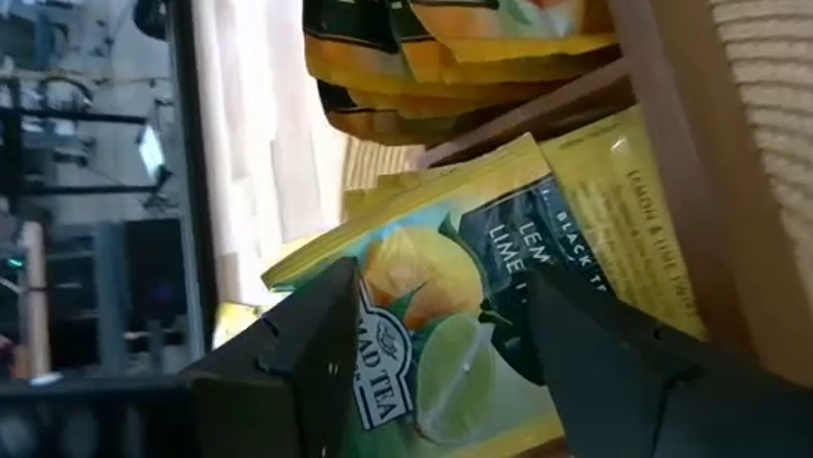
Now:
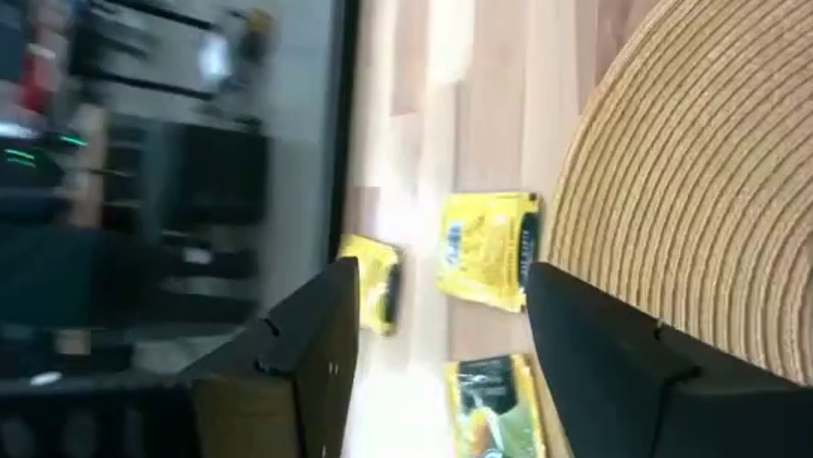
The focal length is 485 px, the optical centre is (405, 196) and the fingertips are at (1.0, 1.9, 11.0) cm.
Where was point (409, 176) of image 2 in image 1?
[253, 237]
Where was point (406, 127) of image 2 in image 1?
[244, 191]
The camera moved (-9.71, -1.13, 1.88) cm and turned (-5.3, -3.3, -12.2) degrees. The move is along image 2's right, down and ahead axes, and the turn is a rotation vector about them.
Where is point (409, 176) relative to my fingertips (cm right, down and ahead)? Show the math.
Same point in image 1: (253, 237)
Lens distortion: small
Without the rotation = (253, 237) rotated by (5.3, 3.3, 12.2) degrees = (283, 163)
Shift in x = 283 - 409 = -126 px
Pixels from centre = 283 - 405 = -122 px
Depth = (focal length × move right - pixels from centre × move ahead) / shift = (485 × (-9.71) - (-122) × 1.88) / (-126) = (-4709.35 - (-229.36)) / (-126) = -4479.99 / (-126) = 35.6 cm
Right of the camera = (x - centre x) × depth / focal length = (409 - 405) × 35.6 / 485 = 0.3 cm
Down from the camera = (y - centre y) × depth / focal length = (176 - 196) × 35.6 / 485 = -1.5 cm
From the fingertips = (right, down, depth) - fingertips = (0.3, -1.5, 35.6) - (1.0, 1.9, 11.0) = (-0.7, -3.4, 24.6) cm
Is that point where the fingertips would close? no
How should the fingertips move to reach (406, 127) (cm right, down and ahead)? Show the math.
Same point in image 1: (244, 191)
Lens distortion: small
Without the rotation = (244, 191) rotated by (5.3, 3.3, 12.2) degrees = (282, 116)
Shift in x = 282 - 406 = -124 px
Pixels from centre = 282 - 405 = -123 px
Depth = (focal length × move right - pixels from centre × move ahead) / shift = (485 × (-9.71) - (-123) × 1.88) / (-124) = (-4709.35 - (-231.24)) / (-124) = -4478.11 / (-124) = 36.1 cm
Right of the camera = (x - centre x) × depth / focal length = (406 - 405) × 36.1 / 485 = 0.1 cm
Down from the camera = (y - centre y) × depth / focal length = (127 - 196) × 36.1 / 485 = -5.1 cm
From the fingertips = (right, down, depth) - fingertips = (0.1, -5.1, 36.1) - (1.0, 1.9, 11.0) = (-0.9, -7.0, 25.1) cm
Is that point where the fingertips would close? no
